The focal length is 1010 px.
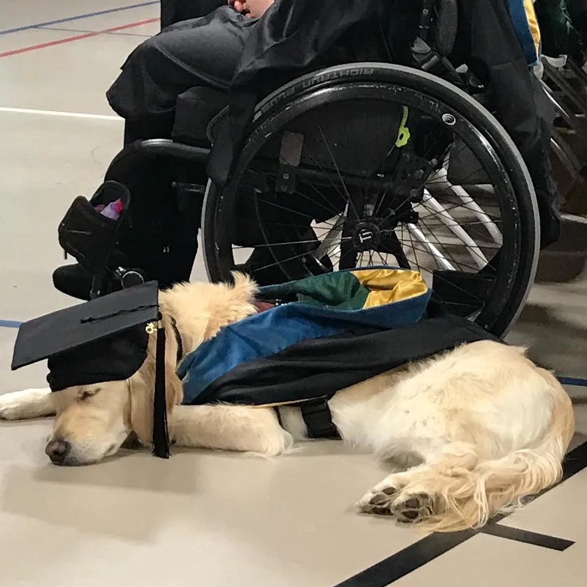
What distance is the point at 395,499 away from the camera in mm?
1968

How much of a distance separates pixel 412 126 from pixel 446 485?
916mm

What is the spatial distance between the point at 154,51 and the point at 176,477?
116 centimetres

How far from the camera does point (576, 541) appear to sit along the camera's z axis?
194cm

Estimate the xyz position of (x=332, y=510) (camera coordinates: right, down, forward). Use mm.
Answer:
(79, 431, 2016)

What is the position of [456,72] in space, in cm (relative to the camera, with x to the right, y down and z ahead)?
(40, -54, 249)

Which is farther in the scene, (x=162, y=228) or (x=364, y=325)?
(x=162, y=228)

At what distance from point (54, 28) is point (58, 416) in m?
6.14

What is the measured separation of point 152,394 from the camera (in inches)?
84.8

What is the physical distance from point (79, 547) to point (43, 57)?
5178 mm

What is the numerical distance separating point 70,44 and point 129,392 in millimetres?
5360

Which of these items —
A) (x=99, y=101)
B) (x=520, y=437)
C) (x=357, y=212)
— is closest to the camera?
(x=520, y=437)

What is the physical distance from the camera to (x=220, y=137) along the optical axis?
2472 mm

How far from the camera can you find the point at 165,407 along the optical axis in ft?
7.09

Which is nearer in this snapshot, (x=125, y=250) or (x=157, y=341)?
(x=157, y=341)

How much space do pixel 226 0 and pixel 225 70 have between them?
22.5 inches

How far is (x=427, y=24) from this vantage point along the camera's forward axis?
2.36 metres

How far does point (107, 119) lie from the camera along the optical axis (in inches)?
202

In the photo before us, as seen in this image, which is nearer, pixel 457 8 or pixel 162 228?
pixel 457 8

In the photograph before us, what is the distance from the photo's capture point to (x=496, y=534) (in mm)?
1941

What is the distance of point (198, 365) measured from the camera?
2.29 metres

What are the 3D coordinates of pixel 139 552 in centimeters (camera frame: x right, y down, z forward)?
(-28, 47, 185)

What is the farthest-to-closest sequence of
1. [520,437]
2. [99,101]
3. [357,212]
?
[99,101] > [357,212] > [520,437]
